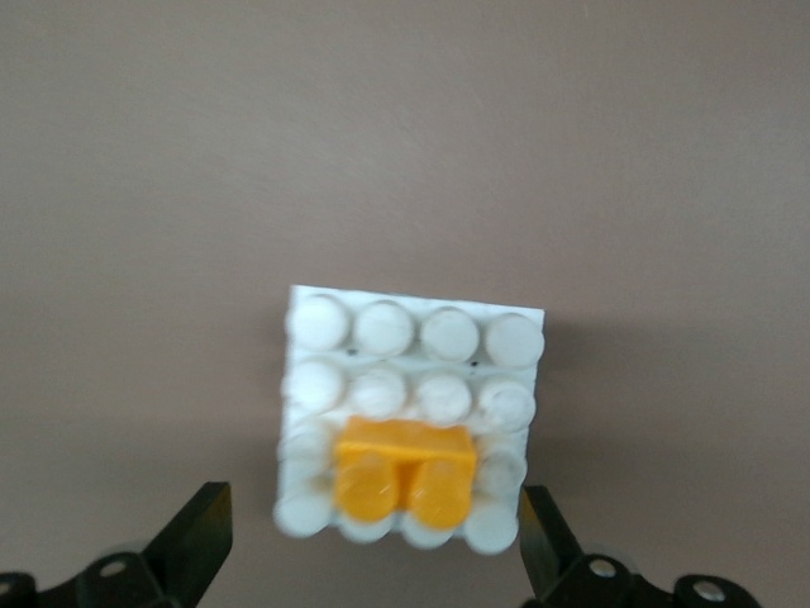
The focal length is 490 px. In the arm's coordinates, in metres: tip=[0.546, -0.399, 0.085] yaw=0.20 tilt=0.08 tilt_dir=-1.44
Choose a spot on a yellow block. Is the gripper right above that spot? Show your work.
Yellow block: pixel (405, 471)
Spot straight below the gripper: (388, 411)
Offset right in the image ≈ 0.007 m
Offset up in the image ≈ -0.019 m
Image right, in the arm's axes = (cos(yaw), sin(yaw)) = (cos(0.20), sin(0.20)) = (0.980, 0.199)
Image up, in the arm's axes = (-sin(yaw), cos(yaw)) = (-0.199, 0.980)
Move = offset right * image right + offset up * image up = 0.007 * (0.980, 0.199) + (-0.019) * (-0.199, 0.980) = (0.011, -0.017) m
Goal = tip + move = (0.546, -0.399) + (0.011, -0.017) = (0.557, -0.416) m
Length of the move = sqrt(0.011^2 + (-0.017)^2) = 0.02025 m
Lined up (within 0.02 m)? 0.02025 >= 0.02, so no
